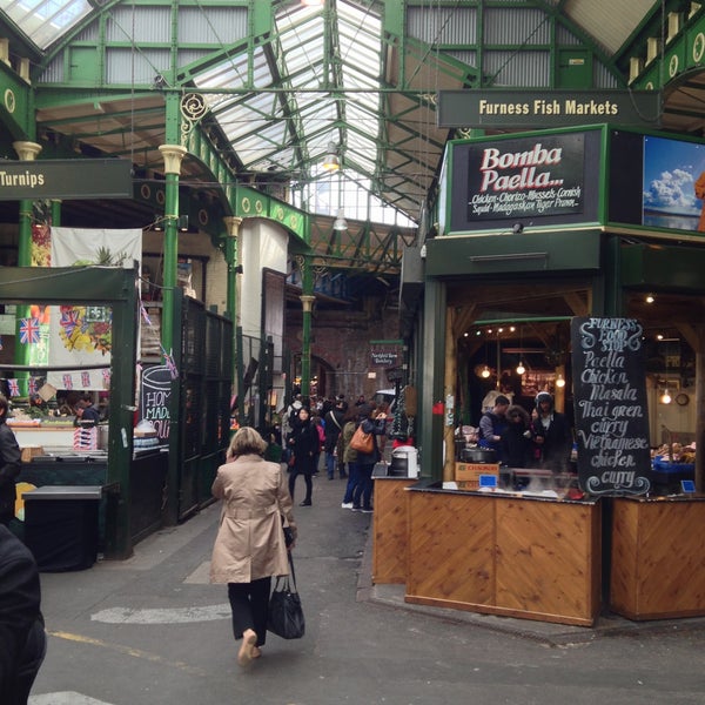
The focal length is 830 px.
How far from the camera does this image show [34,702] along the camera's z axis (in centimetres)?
505

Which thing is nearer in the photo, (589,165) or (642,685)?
(642,685)

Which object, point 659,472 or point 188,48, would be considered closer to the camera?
point 659,472

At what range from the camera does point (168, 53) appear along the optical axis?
731 inches

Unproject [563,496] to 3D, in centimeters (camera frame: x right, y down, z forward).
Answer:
(184, 126, 723)

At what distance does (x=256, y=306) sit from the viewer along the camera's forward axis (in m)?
28.5

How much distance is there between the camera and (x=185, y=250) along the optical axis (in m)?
27.9

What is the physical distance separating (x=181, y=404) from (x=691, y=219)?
730 cm

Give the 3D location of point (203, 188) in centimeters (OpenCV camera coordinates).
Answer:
(-442, -488, 2464)

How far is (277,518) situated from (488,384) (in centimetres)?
1856

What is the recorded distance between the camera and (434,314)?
847cm

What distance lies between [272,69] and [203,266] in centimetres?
799

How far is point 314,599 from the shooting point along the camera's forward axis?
7.79 metres

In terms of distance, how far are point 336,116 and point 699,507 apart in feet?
75.9

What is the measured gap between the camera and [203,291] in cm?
2759

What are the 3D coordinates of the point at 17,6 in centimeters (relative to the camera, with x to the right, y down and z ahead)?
(-676, -698, 1669)

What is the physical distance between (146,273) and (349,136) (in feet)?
29.8

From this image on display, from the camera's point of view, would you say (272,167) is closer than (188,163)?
No

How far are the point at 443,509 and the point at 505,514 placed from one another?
556 mm

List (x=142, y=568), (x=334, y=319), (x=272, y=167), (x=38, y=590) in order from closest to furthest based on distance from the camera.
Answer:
(x=38, y=590)
(x=142, y=568)
(x=272, y=167)
(x=334, y=319)

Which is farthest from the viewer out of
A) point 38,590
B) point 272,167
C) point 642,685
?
point 272,167

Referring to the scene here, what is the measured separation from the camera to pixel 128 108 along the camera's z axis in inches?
789

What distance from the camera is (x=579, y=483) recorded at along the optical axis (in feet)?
23.9
